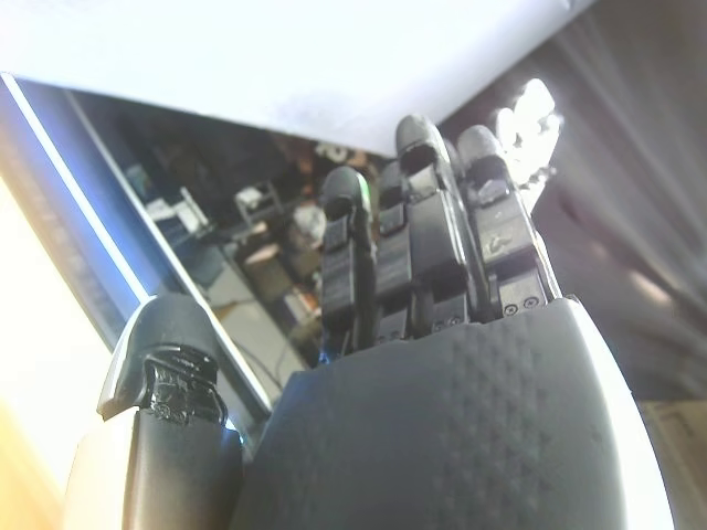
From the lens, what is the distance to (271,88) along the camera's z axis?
1.366 ft

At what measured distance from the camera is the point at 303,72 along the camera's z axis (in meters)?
0.426

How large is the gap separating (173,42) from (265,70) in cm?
11.2

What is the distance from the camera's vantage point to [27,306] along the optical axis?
0.377 metres

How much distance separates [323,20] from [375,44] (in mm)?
119

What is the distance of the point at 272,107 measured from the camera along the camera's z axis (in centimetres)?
45.1

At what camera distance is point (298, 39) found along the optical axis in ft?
1.219

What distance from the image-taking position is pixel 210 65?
0.331 meters

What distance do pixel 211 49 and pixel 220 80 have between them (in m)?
0.042

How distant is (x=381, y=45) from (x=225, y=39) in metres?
0.239

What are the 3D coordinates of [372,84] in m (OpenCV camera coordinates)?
(-0.008, -0.306, 0.563)

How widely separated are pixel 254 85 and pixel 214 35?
8.8 centimetres

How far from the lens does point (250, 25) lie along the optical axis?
318 millimetres

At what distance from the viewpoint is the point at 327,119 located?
1.865ft

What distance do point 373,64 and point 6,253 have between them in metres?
0.498

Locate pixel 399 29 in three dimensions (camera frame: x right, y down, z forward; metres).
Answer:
(0.028, -0.330, 0.472)

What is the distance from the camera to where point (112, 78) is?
27.7cm

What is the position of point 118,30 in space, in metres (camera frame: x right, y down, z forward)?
(-0.181, -0.176, 0.247)
